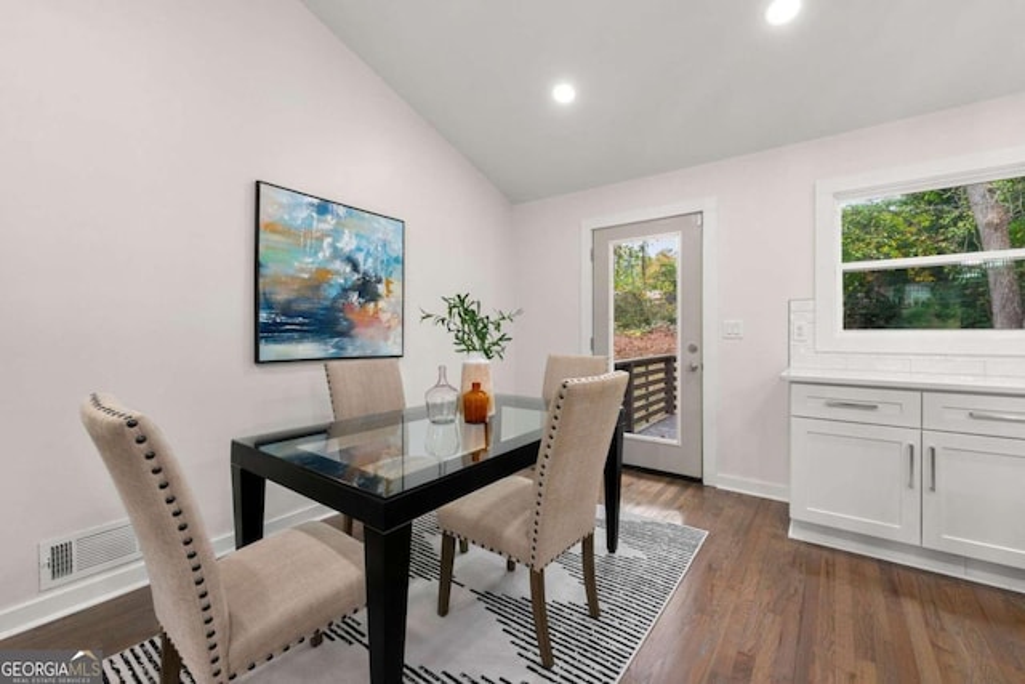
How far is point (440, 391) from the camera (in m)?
2.027
